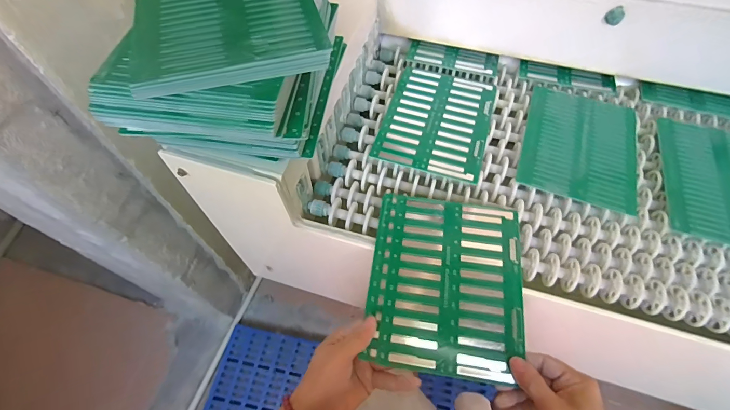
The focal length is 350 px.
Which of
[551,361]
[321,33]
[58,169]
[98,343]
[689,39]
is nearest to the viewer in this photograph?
[321,33]

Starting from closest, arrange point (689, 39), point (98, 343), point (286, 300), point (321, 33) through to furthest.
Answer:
point (321, 33) → point (689, 39) → point (286, 300) → point (98, 343)

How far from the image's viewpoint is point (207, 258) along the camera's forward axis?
1058 millimetres

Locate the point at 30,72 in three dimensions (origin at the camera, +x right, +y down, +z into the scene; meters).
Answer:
(-0.449, -0.178, 0.476)

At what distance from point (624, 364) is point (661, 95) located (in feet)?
3.169

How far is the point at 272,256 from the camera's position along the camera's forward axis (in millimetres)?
645

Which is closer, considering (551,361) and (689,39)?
(551,361)

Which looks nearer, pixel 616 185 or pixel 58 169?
pixel 616 185

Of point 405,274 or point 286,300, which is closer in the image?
point 405,274

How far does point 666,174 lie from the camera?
509 millimetres

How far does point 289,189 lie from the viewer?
428mm

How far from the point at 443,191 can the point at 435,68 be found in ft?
0.873

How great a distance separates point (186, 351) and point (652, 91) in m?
1.567

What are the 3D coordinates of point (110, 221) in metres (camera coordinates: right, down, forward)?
(-0.482, 0.032, 0.673)

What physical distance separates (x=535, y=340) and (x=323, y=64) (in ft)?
4.618

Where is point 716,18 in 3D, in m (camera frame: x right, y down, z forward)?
(0.588, -0.312, 0.593)

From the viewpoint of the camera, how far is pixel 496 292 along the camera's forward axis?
0.415 meters

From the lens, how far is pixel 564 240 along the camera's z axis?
0.469 metres

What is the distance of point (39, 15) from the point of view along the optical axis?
45.7 cm

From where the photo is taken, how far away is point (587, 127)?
21.50 inches

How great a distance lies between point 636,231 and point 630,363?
0.979 m

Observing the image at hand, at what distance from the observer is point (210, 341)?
1.337 m

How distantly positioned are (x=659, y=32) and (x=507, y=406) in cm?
74.8
